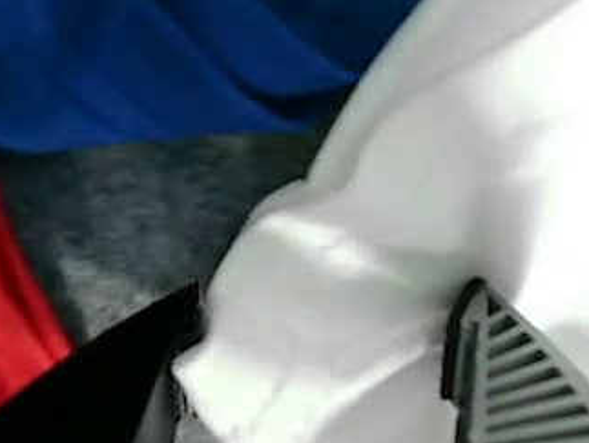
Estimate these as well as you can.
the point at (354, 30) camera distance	0.10 metres
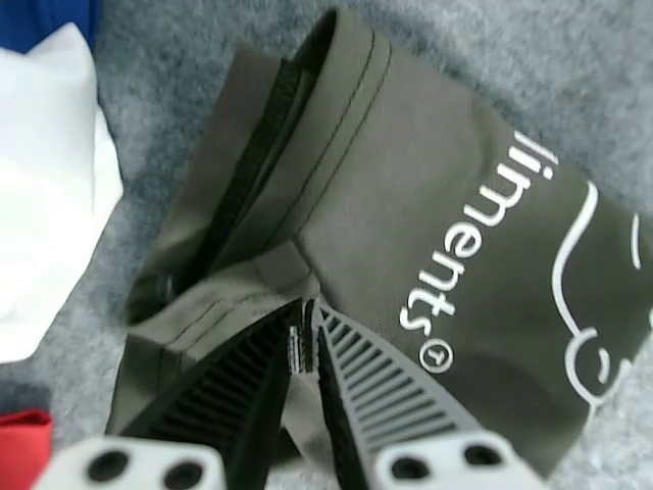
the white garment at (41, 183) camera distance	0.14 metres
